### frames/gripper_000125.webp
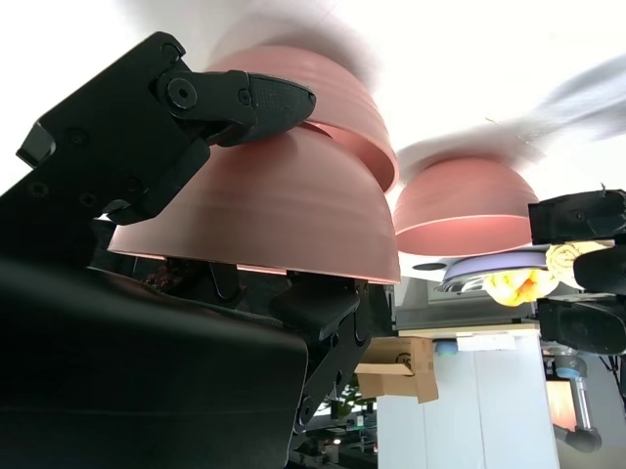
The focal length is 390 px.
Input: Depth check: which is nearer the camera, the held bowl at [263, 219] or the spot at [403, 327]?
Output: the held bowl at [263, 219]
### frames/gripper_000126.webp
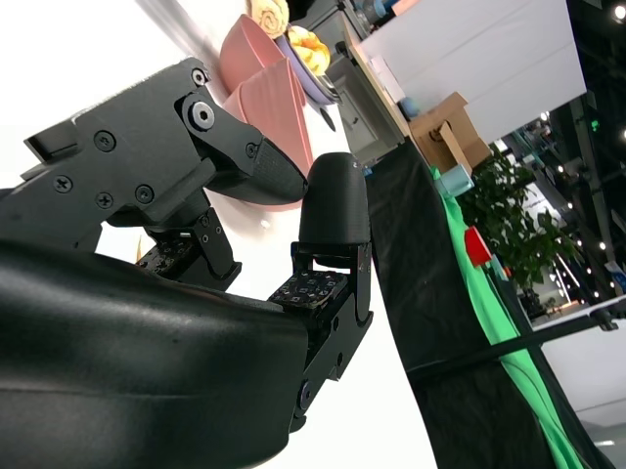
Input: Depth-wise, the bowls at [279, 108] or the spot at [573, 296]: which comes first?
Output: the bowls at [279, 108]
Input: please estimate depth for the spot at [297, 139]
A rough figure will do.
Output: 12 in
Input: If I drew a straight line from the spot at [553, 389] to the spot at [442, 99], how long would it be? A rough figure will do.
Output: 66 in
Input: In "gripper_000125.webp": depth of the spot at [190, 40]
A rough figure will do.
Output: 7 in
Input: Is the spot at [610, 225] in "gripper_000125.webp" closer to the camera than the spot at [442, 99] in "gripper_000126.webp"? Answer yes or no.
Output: yes
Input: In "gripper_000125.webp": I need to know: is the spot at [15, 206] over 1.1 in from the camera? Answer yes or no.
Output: yes
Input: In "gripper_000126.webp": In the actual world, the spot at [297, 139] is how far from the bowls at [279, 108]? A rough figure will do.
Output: 1 in
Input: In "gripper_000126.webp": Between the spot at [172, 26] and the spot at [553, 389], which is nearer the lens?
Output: the spot at [172, 26]
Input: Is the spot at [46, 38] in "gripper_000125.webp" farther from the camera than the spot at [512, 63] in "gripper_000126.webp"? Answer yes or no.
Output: no
